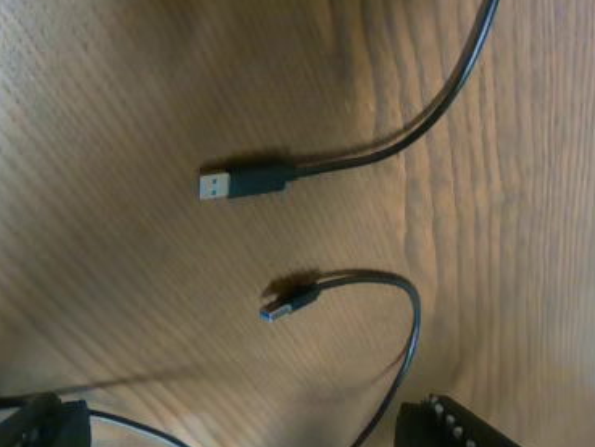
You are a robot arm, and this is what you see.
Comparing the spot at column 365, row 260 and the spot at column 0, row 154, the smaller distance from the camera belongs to the spot at column 0, row 154.
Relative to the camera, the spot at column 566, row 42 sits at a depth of 276 millimeters.
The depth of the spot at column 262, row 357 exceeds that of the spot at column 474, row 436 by 232 millimeters.
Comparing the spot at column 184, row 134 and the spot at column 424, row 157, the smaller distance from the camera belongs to the spot at column 184, row 134.
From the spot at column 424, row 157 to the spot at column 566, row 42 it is 89 millimeters.
